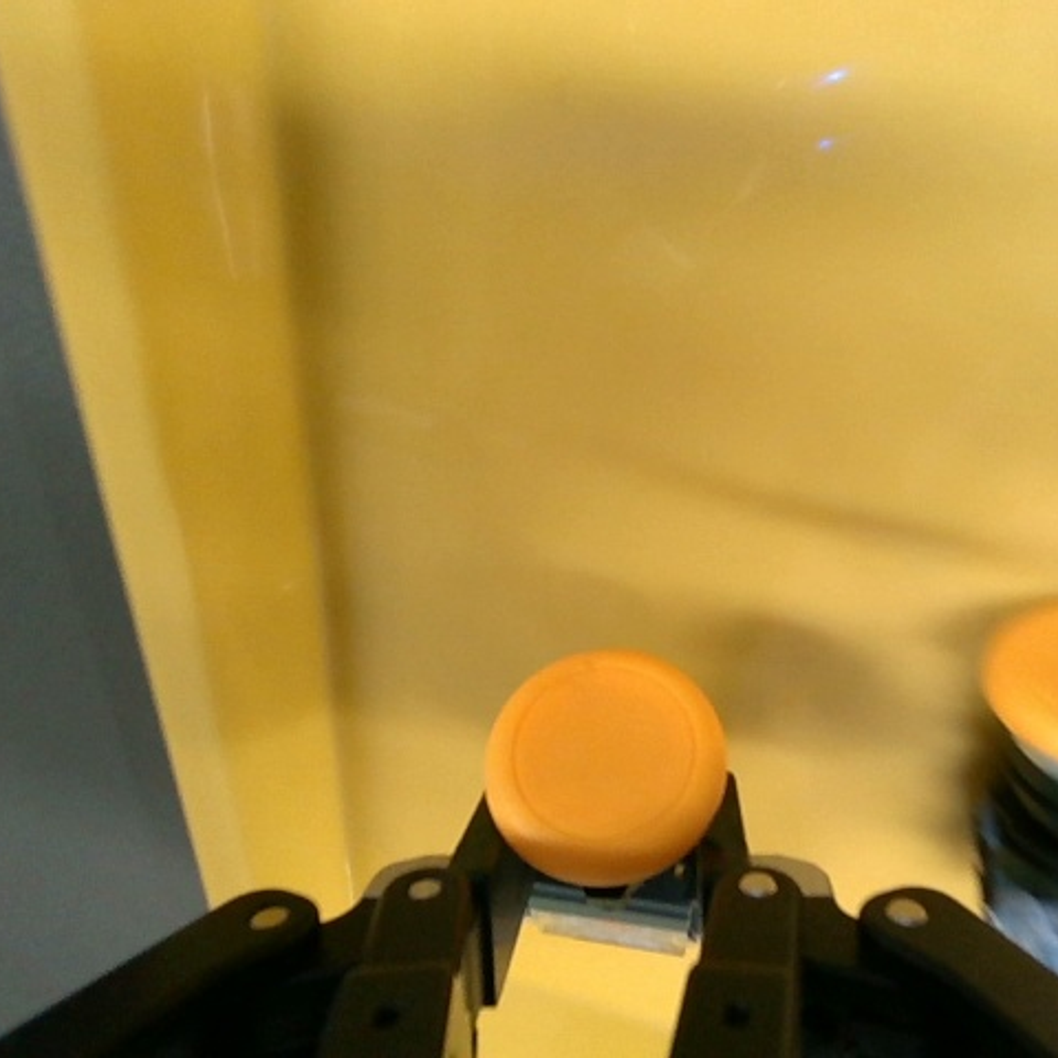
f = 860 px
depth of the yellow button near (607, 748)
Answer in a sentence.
The camera depth at the yellow button near (607, 748) is 132 mm.
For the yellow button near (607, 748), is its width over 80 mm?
no
